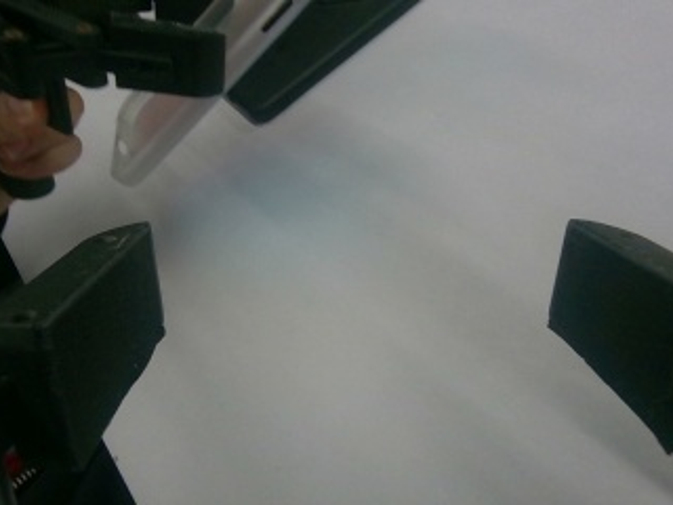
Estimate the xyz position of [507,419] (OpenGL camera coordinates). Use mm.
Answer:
(62, -61, -168)

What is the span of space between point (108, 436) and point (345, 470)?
125 millimetres

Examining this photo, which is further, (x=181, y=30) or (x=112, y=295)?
(x=181, y=30)

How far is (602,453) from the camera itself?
0.154m

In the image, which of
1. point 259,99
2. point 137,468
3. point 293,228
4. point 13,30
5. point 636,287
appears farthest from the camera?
point 259,99

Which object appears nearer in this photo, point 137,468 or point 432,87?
point 137,468

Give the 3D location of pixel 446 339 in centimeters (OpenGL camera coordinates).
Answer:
(4.6, -3.6, -19.1)

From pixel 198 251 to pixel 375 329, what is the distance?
0.122 metres

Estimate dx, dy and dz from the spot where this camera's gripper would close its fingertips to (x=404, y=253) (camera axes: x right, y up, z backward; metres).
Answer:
(0.027, 0.006, -0.107)

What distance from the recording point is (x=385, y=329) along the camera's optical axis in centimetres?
20.2

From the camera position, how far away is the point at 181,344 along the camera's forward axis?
0.776 ft

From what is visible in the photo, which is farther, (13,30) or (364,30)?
(364,30)

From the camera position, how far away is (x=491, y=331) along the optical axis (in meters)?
0.187

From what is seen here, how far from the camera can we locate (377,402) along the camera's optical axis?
187 mm

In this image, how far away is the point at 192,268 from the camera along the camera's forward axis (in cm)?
26.2

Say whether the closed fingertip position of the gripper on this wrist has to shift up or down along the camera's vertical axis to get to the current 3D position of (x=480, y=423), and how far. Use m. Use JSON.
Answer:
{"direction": "down", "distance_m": 0.057}

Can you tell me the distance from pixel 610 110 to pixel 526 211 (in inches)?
2.73

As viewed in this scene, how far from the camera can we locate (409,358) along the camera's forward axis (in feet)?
0.631

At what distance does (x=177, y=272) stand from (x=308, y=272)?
0.276 feet

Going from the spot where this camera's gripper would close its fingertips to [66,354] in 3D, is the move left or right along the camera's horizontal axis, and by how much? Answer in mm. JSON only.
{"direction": "left", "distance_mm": 44}

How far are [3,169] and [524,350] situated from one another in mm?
257

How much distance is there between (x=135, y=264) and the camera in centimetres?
8.5

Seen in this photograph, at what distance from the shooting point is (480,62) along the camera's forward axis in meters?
0.272

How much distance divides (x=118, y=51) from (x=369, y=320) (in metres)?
0.145

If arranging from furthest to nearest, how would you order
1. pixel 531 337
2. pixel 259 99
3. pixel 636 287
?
pixel 259 99
pixel 531 337
pixel 636 287

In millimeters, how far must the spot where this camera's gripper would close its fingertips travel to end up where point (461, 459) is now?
96

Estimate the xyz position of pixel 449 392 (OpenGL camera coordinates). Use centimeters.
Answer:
(4.4, -5.5, -18.0)
